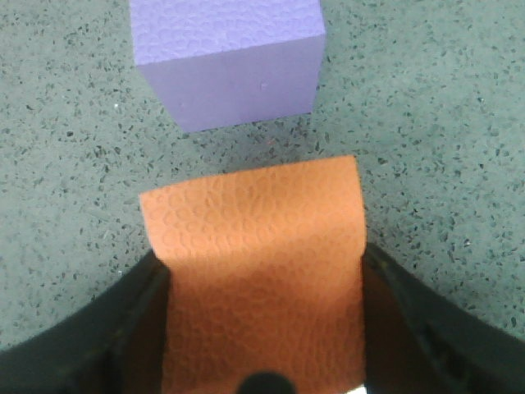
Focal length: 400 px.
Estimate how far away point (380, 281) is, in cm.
9.4
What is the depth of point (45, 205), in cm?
18.2
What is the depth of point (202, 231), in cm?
10.1
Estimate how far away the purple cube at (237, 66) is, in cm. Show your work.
True span ≈ 6.0 cm
Edges: (137, 66), (319, 66)
Span in the image = 319 − 137 = 182 px
Distance = focal length × true span ÷ span in the image = 400 × 6.0 ÷ 182 = 13.2 cm
